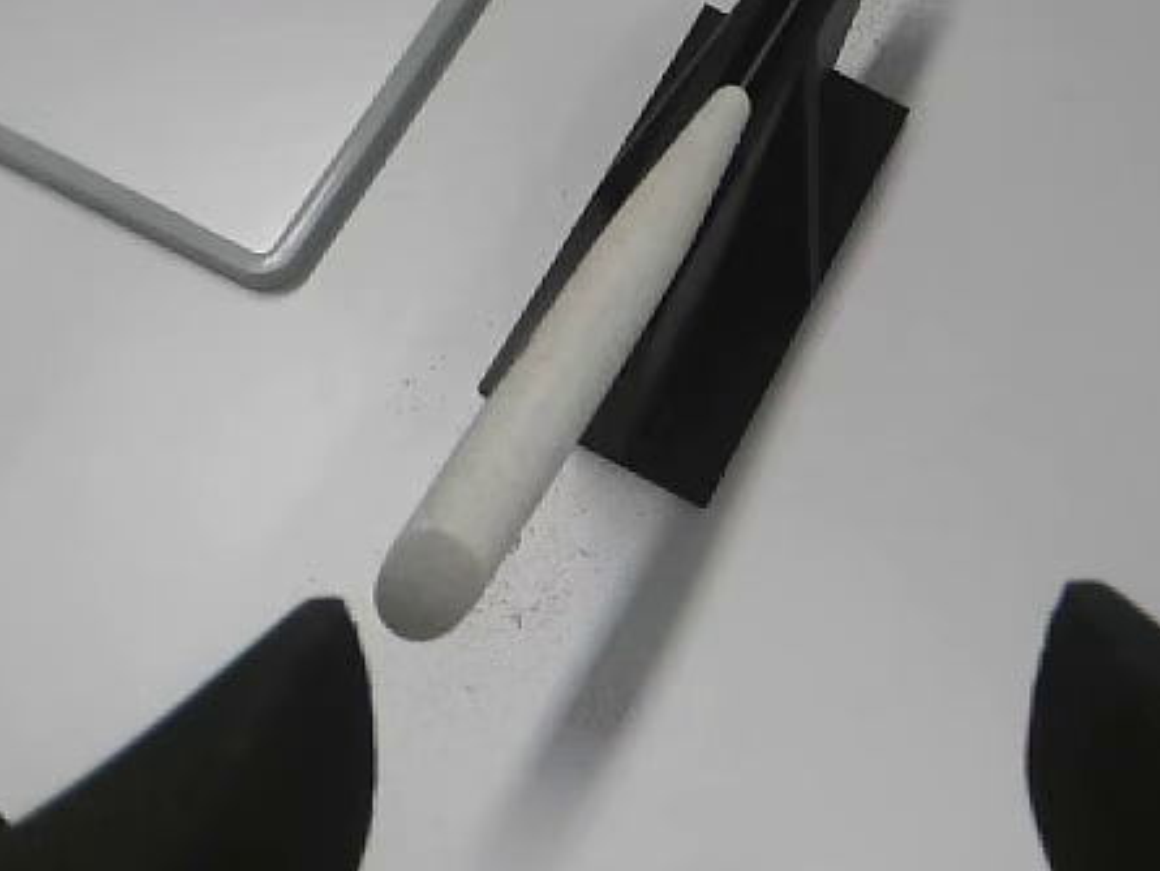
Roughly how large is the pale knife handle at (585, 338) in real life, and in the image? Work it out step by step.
Physical span ≈ 13.0 cm
Opposite edges: (396, 633), (745, 92)
Span in the image = √((745 - 396)² + (633 - 92)²) = 644 px
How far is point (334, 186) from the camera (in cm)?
38.6
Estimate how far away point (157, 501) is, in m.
0.361
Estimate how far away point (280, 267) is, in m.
0.376
